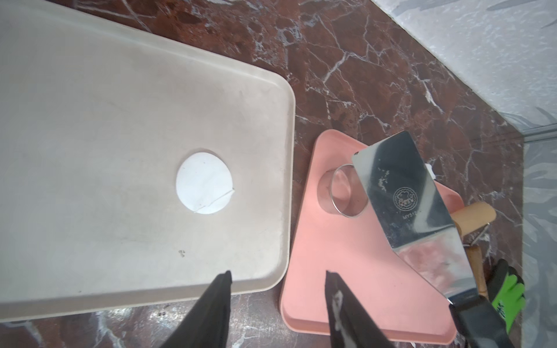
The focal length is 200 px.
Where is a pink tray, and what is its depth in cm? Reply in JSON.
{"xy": [341, 244], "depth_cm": 29.9}
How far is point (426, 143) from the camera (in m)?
0.409
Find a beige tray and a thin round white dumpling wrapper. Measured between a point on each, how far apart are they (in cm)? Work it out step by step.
Beige tray: at (117, 99), depth ≈ 20.9 cm
Thin round white dumpling wrapper: at (204, 178), depth ≈ 22.8 cm
Gap across the image ≈ 11.7 cm
Depth gap = 22.8 − 20.9 = 1.9 cm
Straight-line distance = √(gap across the image² + depth gap²) = √(11.7² + 1.9²) = 11.9 cm
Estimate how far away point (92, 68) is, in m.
0.203
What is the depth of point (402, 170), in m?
0.193
